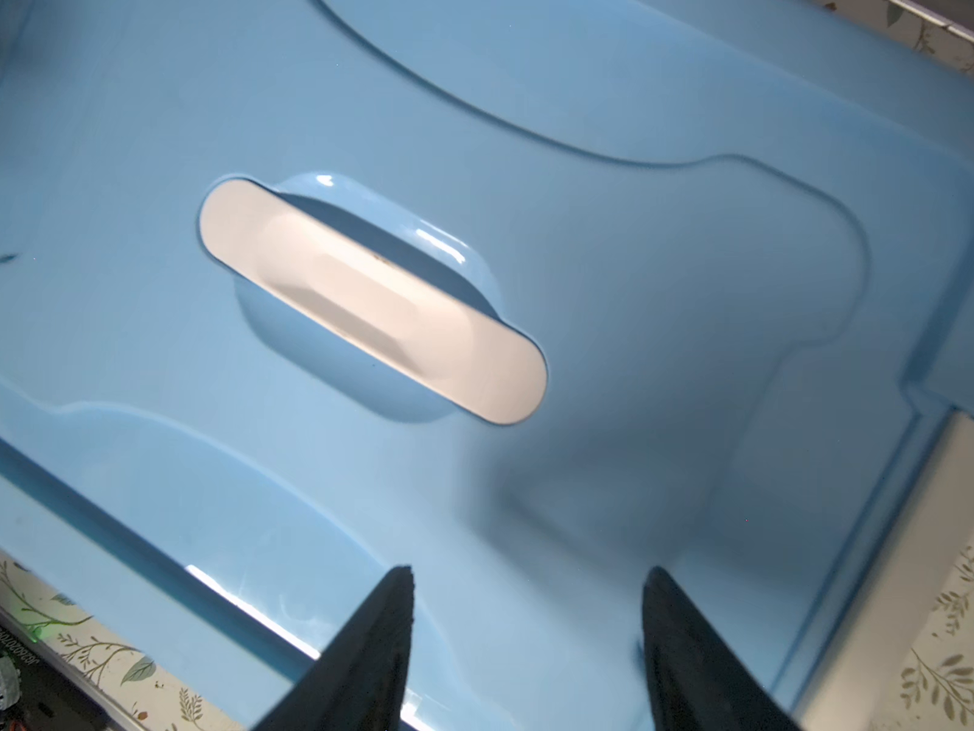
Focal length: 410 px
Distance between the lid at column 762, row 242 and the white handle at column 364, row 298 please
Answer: roughly 110 millimetres
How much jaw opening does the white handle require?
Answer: roughly 25 millimetres
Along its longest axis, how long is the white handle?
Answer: roughly 115 millimetres
